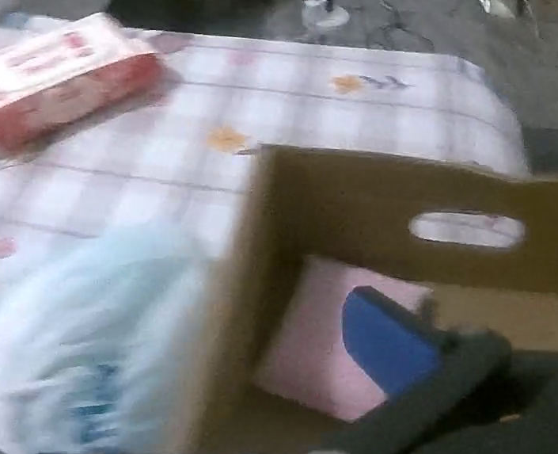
### How far away does the spot at pixel (114, 380) sit from the point where this was shot? (in centimeters)
26.3

### The bag at pixel (81, 329) — depth? (in centimeters)
27.3

### ok so the spot at pixel (526, 5) and the spot at pixel (45, 132), which one is further away from the camera in this shot
spot at pixel (526, 5)

